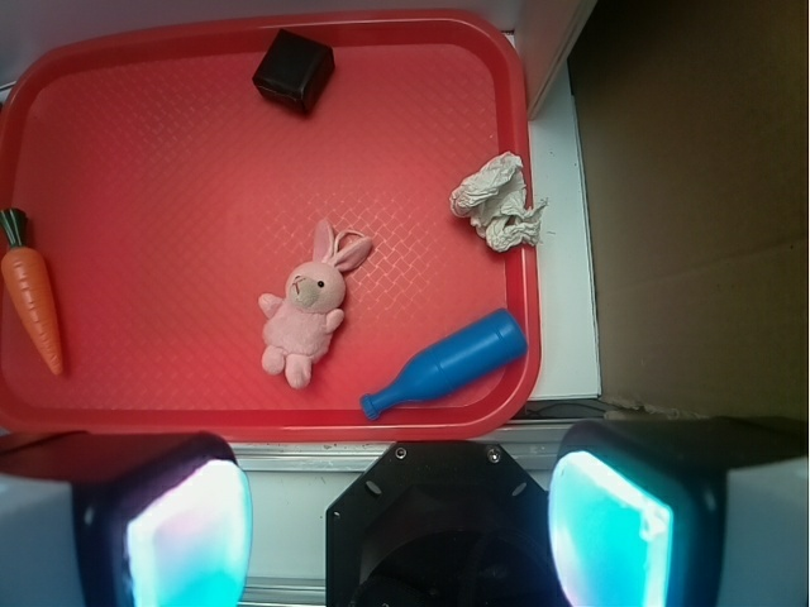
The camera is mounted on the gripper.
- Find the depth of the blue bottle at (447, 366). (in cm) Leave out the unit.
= 24.0
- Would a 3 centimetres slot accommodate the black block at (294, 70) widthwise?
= no
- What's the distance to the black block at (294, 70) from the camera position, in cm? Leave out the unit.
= 26.9
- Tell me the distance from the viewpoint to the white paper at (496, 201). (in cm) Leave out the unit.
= 24.8
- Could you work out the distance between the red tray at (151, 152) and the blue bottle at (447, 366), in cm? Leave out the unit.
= 25.4
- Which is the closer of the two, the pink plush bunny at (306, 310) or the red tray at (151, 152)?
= pink plush bunny
